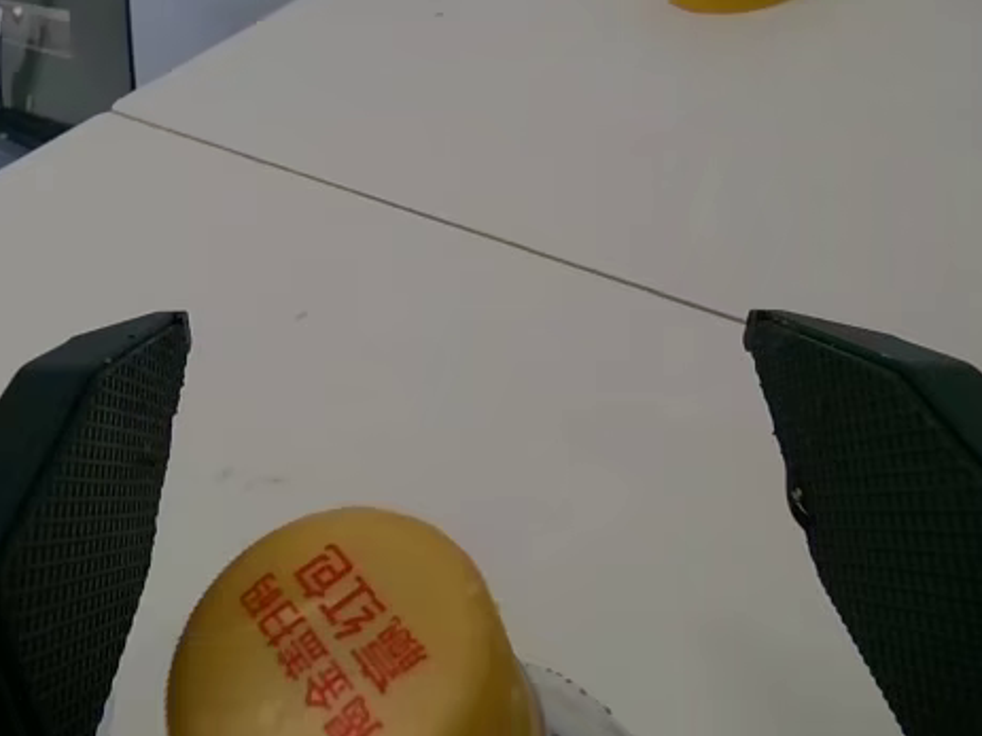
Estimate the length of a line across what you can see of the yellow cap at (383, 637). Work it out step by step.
Actual span ~ 3.0 cm
Edges: (181, 637), (505, 637)
Span in the image = 505 - 181 = 324 px
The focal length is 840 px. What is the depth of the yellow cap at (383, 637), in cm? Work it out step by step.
Distance = focal length * actual span / span in the image = 840 * 3.0 / 324 = 7.8 cm
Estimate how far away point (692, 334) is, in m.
0.30
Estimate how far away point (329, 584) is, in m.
0.08
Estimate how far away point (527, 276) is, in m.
0.35
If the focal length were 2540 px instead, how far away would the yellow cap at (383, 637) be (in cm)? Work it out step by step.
Distance = focal length * actual span / span in the image = 2540 * 3.0 / 324 = 23.5 cm
